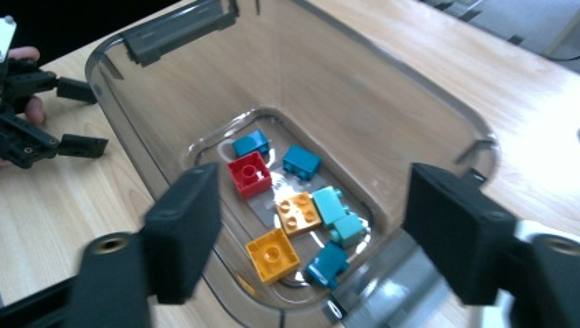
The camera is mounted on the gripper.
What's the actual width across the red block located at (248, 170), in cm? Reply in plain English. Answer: The red block located at (248, 170) has a width of 3.1 centimetres.
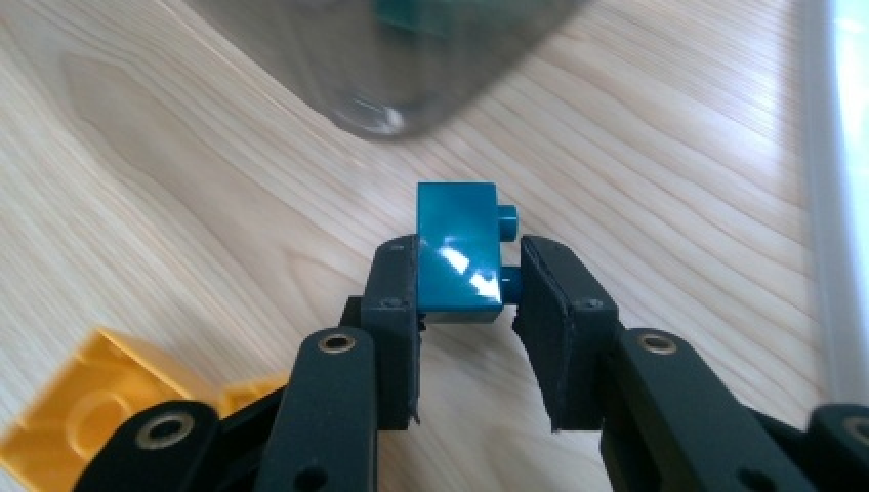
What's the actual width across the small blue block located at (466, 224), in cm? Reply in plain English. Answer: The small blue block located at (466, 224) has a width of 1.6 centimetres.
